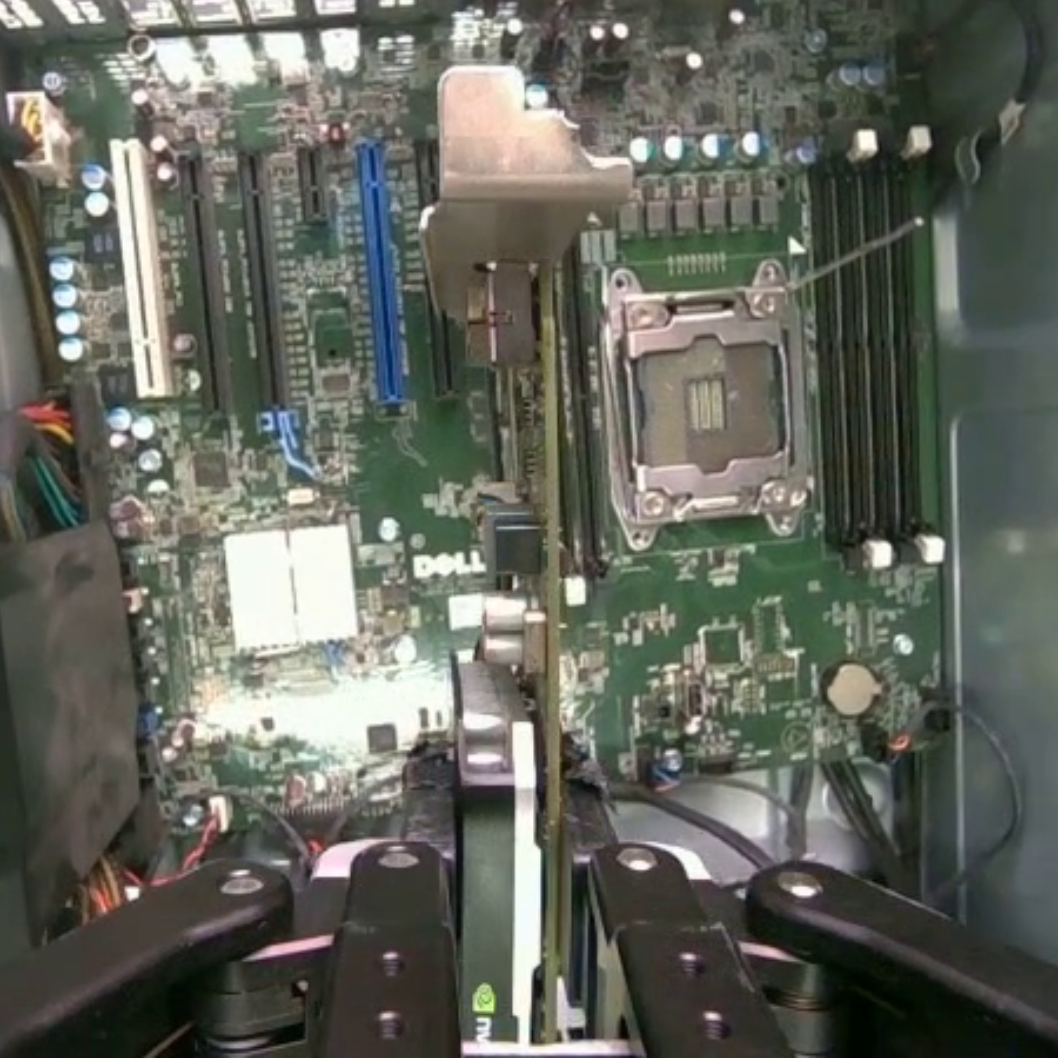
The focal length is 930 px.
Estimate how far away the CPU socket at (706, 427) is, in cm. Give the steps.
Real size ≈ 8.3 cm
Edges: (698, 292), (712, 517)
Size in the image = √((712 − 698)² + (517 − 292)²) = 225 px
Depth = focal length × real size ÷ size in the image = 930 × 8.3 ÷ 225 = 34.3 cm
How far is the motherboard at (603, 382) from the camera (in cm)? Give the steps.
Real size ≈ 30.7 cm
Edges: (102, 448), (932, 339)
Size in the image = √((932 − 102)² + (448 − 339)²) = 837 px
Depth = focal length × real size ÷ size in the image = 930 × 30.7 ÷ 837 = 34.1 cm
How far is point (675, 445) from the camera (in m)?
0.342
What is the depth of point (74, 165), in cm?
31.8
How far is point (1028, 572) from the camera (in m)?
0.312
